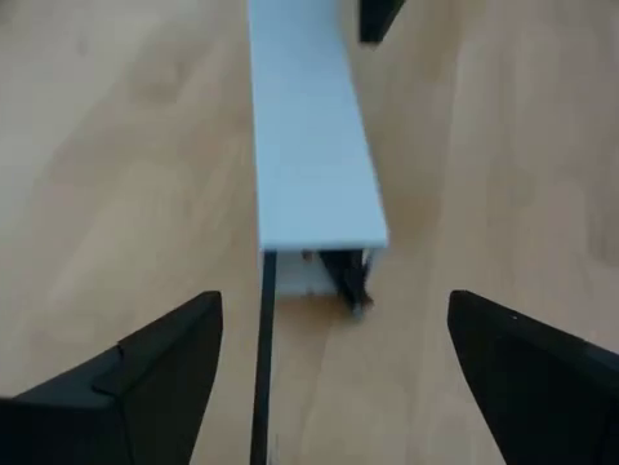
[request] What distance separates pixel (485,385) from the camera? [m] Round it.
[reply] about 0.09 m
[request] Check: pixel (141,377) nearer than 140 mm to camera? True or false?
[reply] true
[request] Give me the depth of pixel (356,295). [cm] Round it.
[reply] about 18 cm
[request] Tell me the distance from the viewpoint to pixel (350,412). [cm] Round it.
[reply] about 16 cm
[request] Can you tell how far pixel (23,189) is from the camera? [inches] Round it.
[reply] about 8 in
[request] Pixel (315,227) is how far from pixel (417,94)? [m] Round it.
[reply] about 0.16 m
